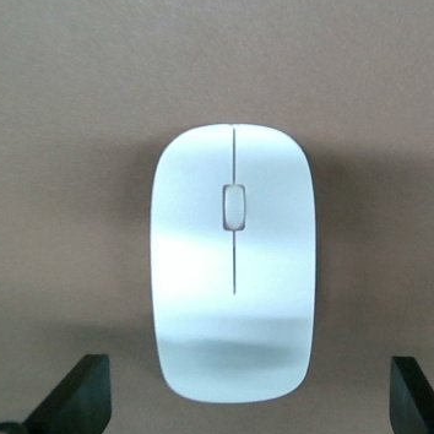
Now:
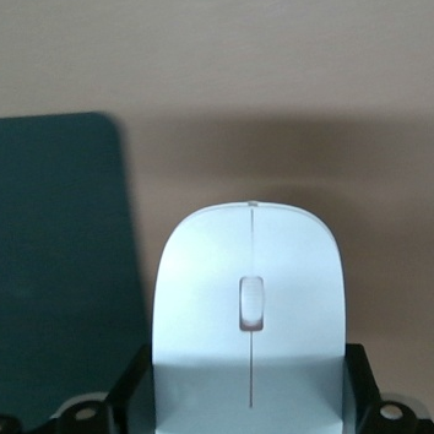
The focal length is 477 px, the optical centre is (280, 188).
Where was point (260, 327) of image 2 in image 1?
moved
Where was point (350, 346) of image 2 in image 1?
on the gripper
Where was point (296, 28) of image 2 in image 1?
out of view
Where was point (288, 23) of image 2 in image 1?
out of view
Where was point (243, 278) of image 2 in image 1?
moved
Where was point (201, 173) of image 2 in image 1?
out of view
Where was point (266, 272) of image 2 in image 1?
moved
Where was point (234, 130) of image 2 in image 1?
out of view
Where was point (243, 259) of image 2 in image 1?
moved
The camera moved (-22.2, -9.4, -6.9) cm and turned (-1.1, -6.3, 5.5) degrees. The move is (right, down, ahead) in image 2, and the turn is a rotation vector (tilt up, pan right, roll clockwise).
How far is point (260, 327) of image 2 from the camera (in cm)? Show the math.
Match in image 1: it moved, so can't triangulate
Depth ≈ 14.1 cm
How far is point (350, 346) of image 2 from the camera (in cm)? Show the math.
Match in image 1: it moves with the camera, so can't triangulate
Depth ≈ 15.0 cm
